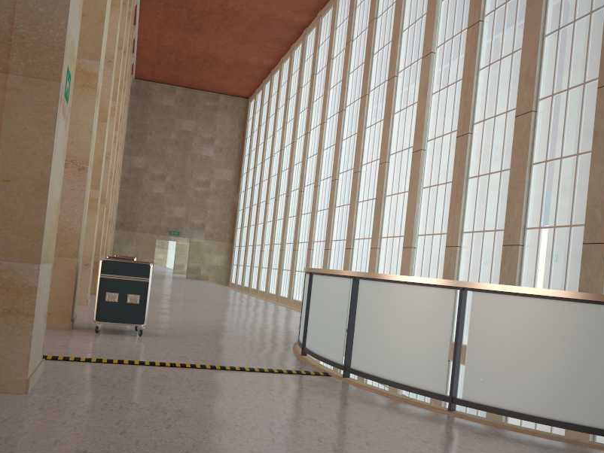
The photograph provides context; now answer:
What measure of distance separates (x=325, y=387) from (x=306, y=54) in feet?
119

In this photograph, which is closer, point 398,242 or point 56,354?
point 56,354

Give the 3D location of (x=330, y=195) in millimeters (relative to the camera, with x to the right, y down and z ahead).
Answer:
(1441, -1574, 33902)

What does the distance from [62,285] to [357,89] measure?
69.9 feet

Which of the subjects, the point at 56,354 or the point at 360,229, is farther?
the point at 360,229

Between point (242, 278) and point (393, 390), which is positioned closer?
point (393, 390)

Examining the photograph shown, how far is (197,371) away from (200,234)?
52.2 m

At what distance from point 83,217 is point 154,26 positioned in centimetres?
3559

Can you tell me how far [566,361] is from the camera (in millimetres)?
7835

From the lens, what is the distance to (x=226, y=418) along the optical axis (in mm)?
7161

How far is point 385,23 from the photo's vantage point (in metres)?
29.3

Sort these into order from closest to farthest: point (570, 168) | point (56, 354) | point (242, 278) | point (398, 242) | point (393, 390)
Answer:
1. point (56, 354)
2. point (570, 168)
3. point (393, 390)
4. point (398, 242)
5. point (242, 278)

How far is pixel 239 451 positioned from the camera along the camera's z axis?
5.92m

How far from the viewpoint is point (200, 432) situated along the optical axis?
648cm

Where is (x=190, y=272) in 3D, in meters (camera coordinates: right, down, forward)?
(-10.17, 4.27, 61.36)

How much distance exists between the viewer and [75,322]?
14964mm

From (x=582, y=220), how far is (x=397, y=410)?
860 cm

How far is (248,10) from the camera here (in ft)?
137

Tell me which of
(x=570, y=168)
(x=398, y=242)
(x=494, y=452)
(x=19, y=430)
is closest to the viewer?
(x=19, y=430)

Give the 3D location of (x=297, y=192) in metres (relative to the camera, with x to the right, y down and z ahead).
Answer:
(-0.29, -2.10, 41.38)

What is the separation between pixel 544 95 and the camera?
17.1m

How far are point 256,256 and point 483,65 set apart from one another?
33.1 m

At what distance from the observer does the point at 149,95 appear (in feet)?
200
